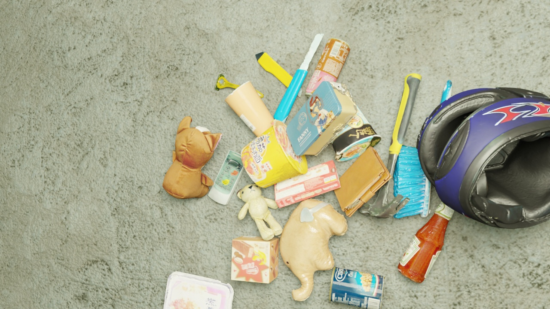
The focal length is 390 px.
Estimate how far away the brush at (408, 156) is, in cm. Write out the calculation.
Opposite edges: (448, 80), (423, 217)
Real size across the line of sight ≈ 30.7 cm
Apparent size = sqrt((448 - 423)^2 + (217 - 80)^2) = 139 px
Depth = focal length * real size / apparent size = 390 * 30.7 / 139 = 86.1 cm
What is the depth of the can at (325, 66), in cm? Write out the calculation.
Opposite edges: (335, 38), (308, 96)
Real size across the line of sight ≈ 15.0 cm
Apparent size = sqrt((335 - 308)^2 + (96 - 38)^2) = 64 px
Depth = focal length * real size / apparent size = 390 * 15.0 / 64 = 91.4 cm
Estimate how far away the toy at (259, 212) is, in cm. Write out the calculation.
Opposite edges: (237, 192), (281, 232)
Real size across the line of sight ≈ 14.1 cm
Apparent size = sqrt((281 - 237)^2 + (232 - 192)^2) = 59 px
Depth = focal length * real size / apparent size = 390 * 14.1 / 59 = 93.2 cm
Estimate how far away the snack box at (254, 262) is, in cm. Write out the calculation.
Opposite edges: (231, 259), (278, 259)
Real size across the line of sight ≈ 11.1 cm
Apparent size = 278 - 231 = 47 px
Depth = focal length * real size / apparent size = 390 * 11.1 / 47 = 92.1 cm
